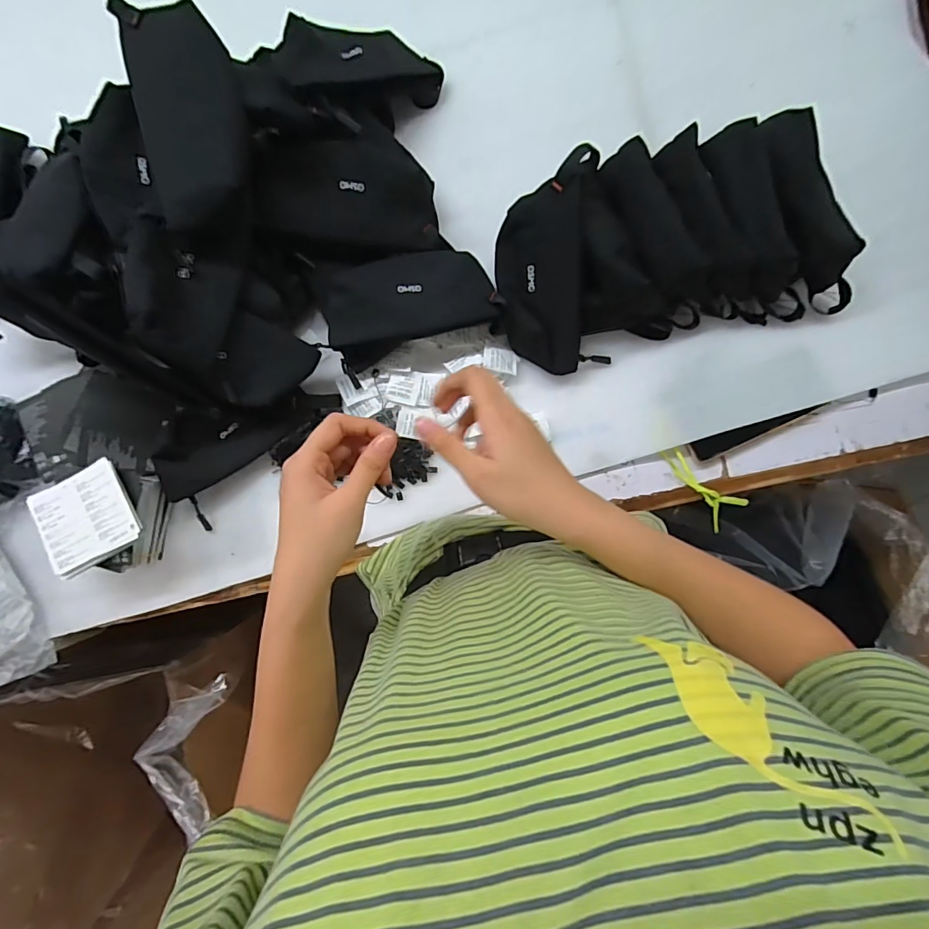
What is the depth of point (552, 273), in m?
0.479
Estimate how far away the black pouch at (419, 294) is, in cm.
51.7
